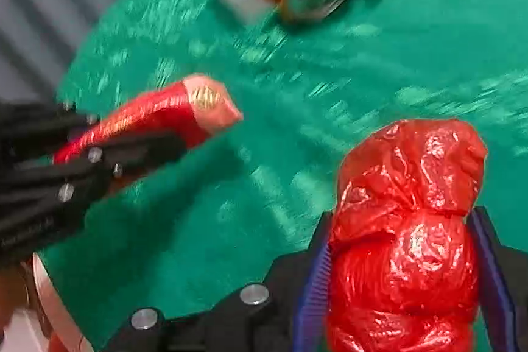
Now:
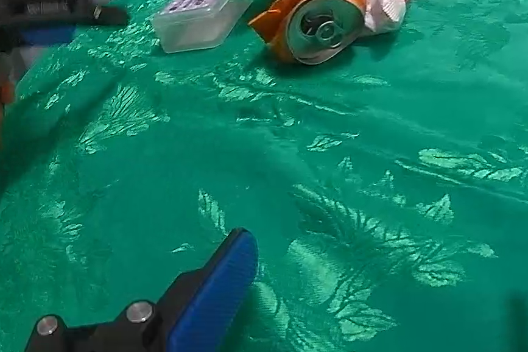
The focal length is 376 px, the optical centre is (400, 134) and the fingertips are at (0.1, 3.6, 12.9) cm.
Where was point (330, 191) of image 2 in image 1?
[324, 131]
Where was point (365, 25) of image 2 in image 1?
out of view
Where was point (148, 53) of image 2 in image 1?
[179, 26]
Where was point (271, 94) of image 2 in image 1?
[281, 52]
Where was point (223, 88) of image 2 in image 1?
[243, 52]
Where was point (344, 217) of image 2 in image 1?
[335, 151]
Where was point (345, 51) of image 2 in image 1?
[342, 5]
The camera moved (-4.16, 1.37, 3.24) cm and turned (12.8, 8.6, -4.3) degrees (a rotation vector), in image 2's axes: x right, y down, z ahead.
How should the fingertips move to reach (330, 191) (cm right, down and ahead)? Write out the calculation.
In image 1: (324, 131)
Lens distortion: small
Without the rotation = (324, 131) rotated by (-12.8, -8.6, 4.3) degrees = (258, 210)
Parallax in x = 258 - 330 = -72 px
Pixels from centre = 258 - 400 = -142 px
Depth = (focal length * move right - pixels from centre * move ahead) / parallax = (376 * (-4.16) - (-142) * 3.24) / (-72) = (-1564.16 - (-460.08)) / (-72) = -1104.08 / (-72) = 15.3 cm
Right of the camera = (x - centre x) * depth / focal length = (330 - 400) * 15.3 / 376 = -2.8 cm
Down from the camera = (y - centre y) * depth / focal length = (191 - 134) * 15.3 / 376 = 2.3 cm
From the fingertips = (right, down, depth) - fingertips = (-2.8, 2.3, 15.3) - (0.1, 3.6, 12.9) = (-2.9, -1.3, 2.4) cm
Between the fingers? no
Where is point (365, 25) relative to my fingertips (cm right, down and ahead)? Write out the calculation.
In image 1: out of view, so can't triangulate
Estimated depth ≈ 22.9 cm
Right of the camera ≈ -2.2 cm
Down from the camera ≈ -6.9 cm
From the fingertips = (right, down, depth) - fingertips = (-2.2, -6.9, 22.9) - (0.1, 3.6, 12.9) = (-2.3, -10.5, 10.0) cm
Between the fingers? no
